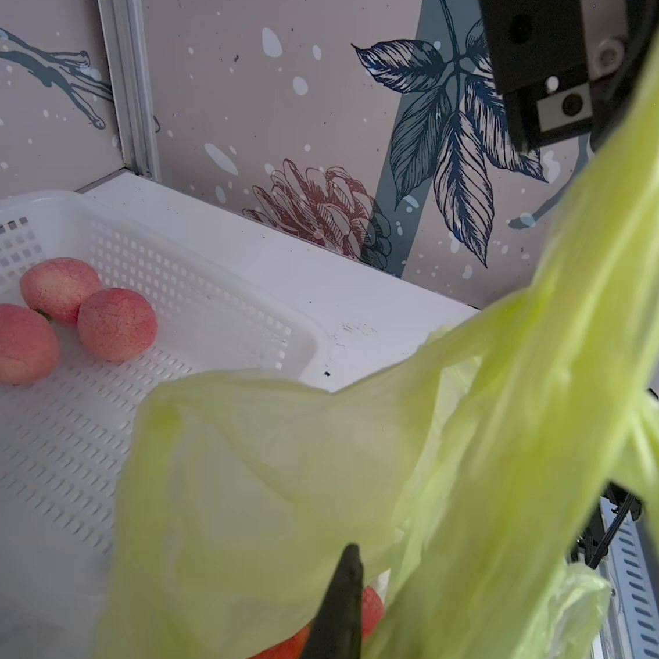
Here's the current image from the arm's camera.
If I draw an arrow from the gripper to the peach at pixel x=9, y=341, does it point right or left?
left
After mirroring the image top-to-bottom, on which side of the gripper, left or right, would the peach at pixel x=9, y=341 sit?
left
